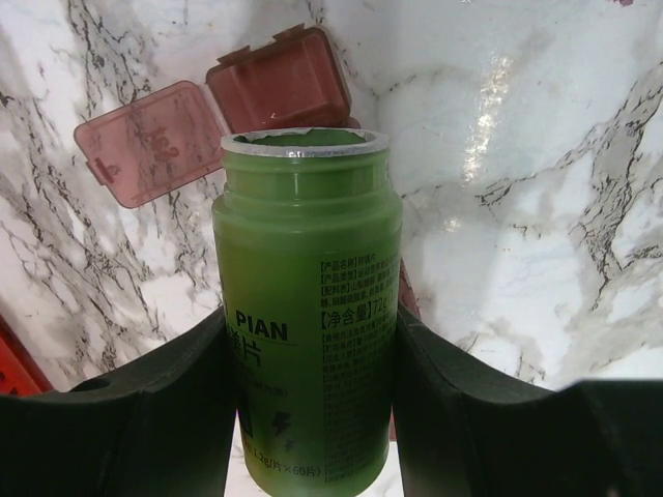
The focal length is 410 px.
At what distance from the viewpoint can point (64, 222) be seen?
180 mm

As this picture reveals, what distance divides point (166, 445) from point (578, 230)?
162 millimetres

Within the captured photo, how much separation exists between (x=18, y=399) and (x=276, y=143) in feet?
0.27

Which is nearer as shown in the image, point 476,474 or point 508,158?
point 476,474

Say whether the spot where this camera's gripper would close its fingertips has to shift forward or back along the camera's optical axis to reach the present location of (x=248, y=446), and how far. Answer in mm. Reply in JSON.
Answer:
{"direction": "back", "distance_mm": 27}

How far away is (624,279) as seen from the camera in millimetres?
172

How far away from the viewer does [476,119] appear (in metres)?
0.14

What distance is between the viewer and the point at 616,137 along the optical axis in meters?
0.14

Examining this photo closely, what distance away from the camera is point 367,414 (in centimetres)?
11.0

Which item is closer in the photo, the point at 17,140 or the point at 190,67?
the point at 190,67

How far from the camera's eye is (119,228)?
7.08 inches

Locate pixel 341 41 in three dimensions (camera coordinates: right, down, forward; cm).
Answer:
(0.2, -6.7, 12.8)

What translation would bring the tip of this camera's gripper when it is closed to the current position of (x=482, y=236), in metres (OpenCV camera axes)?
(0.067, -0.026, 0.017)

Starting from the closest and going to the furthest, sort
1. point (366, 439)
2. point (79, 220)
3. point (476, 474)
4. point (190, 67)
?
point (476, 474) → point (366, 439) → point (190, 67) → point (79, 220)

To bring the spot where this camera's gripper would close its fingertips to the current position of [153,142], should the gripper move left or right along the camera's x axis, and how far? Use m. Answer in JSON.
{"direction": "left", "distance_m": 0.048}

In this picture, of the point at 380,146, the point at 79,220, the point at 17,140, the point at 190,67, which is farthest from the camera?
the point at 79,220

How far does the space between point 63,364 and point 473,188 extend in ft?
0.83

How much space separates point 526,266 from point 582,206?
3.3 cm

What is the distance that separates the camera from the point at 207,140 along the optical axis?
12.5cm

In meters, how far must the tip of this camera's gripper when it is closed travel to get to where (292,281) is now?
0.06

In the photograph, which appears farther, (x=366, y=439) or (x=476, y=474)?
(x=366, y=439)

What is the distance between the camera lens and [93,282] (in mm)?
201

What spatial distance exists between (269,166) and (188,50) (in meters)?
0.08

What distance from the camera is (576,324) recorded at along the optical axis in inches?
7.47

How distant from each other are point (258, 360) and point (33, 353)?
0.706 feet

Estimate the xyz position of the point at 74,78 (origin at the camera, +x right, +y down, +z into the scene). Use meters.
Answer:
(-0.092, -0.062, 0.142)

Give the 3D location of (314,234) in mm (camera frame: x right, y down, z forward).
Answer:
(-4, -4, 84)
